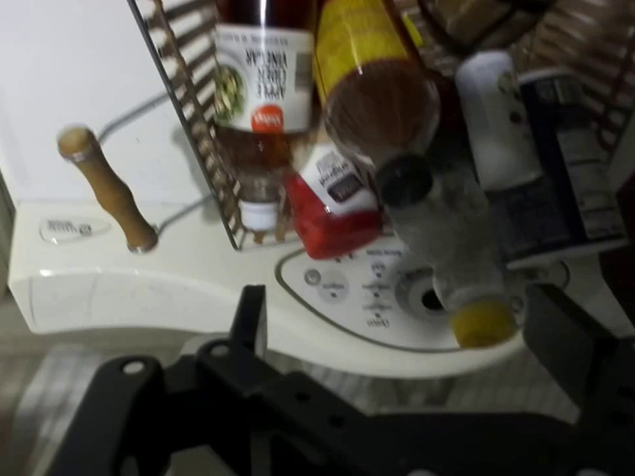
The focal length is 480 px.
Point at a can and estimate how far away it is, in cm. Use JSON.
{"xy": [556, 215], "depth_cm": 33.9}
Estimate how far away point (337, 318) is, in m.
0.519
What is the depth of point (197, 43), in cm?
33.3
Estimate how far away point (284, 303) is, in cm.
50.9
